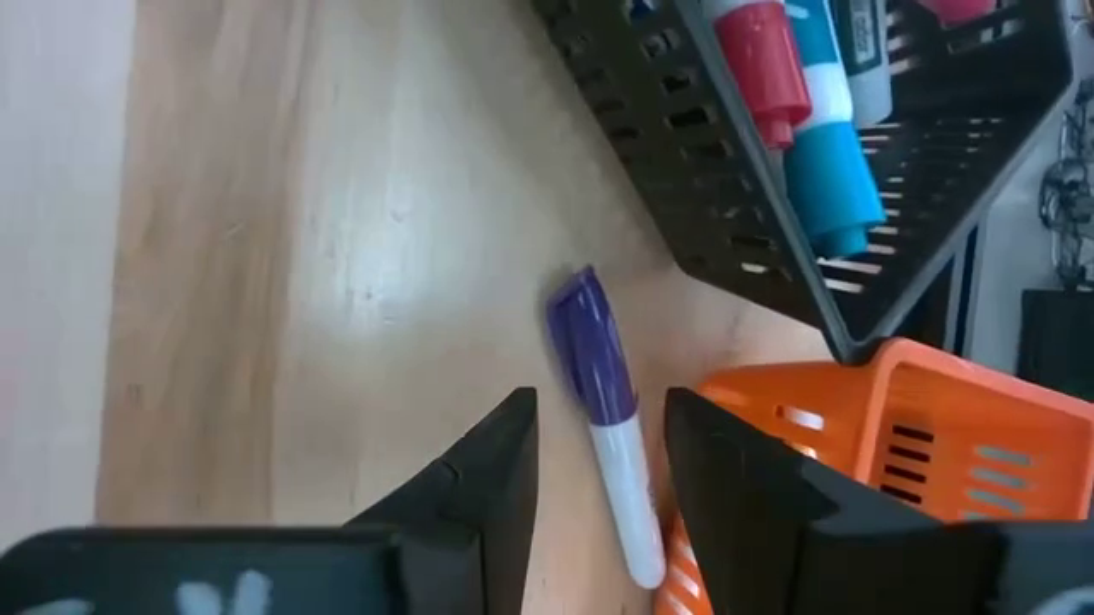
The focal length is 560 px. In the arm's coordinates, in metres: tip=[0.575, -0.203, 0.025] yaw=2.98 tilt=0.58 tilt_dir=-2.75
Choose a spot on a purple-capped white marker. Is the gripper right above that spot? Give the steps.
Purple-capped white marker: pixel (609, 424)
Spot straight below the gripper: (535, 379)
Error right in the picture: about 0.015 m
Error up in the picture: about -0.011 m
Picture right, in the arm's axes = (cos(yaw), sin(yaw)) = (cos(2.98), sin(2.98)) = (-0.987, 0.161)
Picture up, in the arm's axes = (-sin(yaw), cos(yaw)) = (-0.161, -0.987)
Move = error right * picture right + error up * picture up = 0.015 * (-0.987, 0.161) + (-0.011) * (-0.161, -0.987) = (-0.013, 0.013) m
Goal = tip + move = (0.575, -0.203) + (-0.013, 0.013) = (0.562, -0.190) m
Length of the move = sqrt((-0.013)^2 + 0.013^2) = 0.018 m
Lined up (within 0.02 m)? 0.018 < 0.02, so yes
